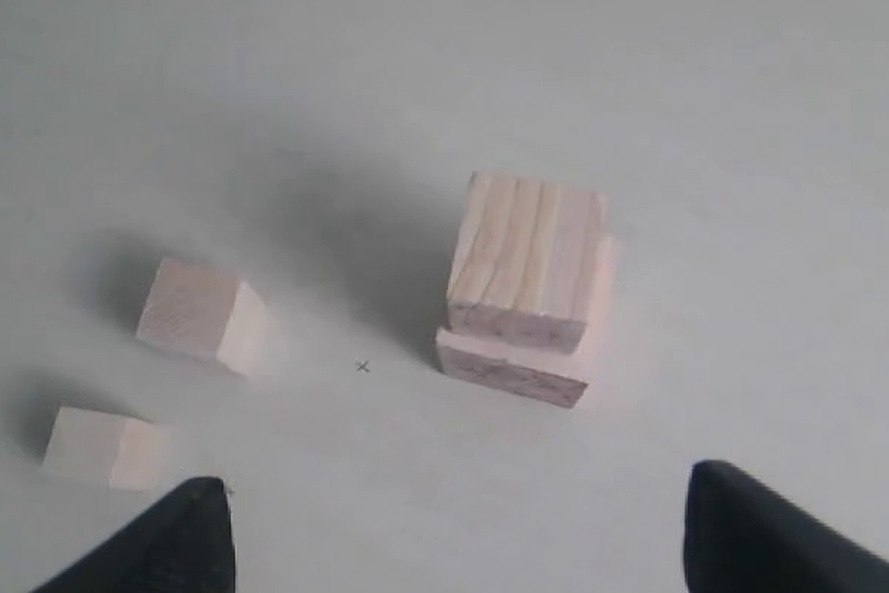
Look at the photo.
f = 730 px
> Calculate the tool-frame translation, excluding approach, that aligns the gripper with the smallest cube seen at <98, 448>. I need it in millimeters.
Left 186 mm, down 129 mm.
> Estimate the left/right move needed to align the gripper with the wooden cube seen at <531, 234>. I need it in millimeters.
Right 37 mm.
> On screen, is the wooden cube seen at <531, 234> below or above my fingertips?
Above.
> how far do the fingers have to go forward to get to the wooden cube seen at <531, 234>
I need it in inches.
About 7.9 in.
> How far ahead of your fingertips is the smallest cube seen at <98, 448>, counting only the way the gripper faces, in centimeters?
About 24.8 cm.
